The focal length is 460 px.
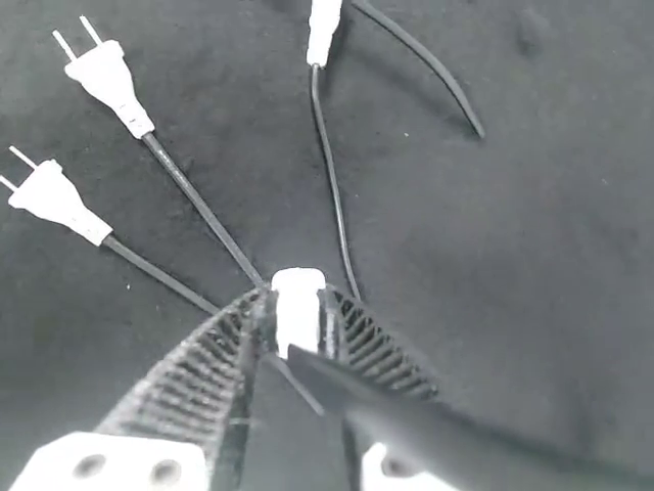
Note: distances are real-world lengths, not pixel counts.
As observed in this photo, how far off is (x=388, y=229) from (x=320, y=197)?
0.119 ft

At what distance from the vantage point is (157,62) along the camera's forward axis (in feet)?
0.681

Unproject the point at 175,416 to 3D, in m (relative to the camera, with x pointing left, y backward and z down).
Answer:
(0.027, -0.085, 0.032)

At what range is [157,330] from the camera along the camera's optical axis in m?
0.212

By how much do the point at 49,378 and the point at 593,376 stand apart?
0.262 metres

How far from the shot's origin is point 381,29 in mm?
219

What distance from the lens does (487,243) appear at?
22.9 cm

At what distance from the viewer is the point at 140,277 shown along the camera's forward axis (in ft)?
0.690

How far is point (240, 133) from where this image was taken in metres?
0.213

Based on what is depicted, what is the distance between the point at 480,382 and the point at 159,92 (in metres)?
0.205

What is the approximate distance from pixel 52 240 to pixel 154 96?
0.078 meters

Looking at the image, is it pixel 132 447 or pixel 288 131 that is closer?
pixel 132 447

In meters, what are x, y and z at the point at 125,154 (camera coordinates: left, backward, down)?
(0.087, -0.208, -0.037)

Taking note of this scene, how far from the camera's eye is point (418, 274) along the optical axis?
0.225 metres

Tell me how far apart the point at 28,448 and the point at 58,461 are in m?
0.174

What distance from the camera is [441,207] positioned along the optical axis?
0.739ft

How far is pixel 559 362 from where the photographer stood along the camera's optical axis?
23.5 cm

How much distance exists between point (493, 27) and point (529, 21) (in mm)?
19

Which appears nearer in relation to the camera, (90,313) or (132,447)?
(132,447)

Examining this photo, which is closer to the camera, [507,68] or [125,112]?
[125,112]

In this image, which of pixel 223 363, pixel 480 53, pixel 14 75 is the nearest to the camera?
pixel 223 363

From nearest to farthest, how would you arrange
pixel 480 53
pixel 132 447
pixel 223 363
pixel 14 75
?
pixel 132 447 < pixel 223 363 < pixel 14 75 < pixel 480 53

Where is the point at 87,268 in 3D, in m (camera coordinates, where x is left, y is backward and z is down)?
(0.104, -0.207, 0.013)
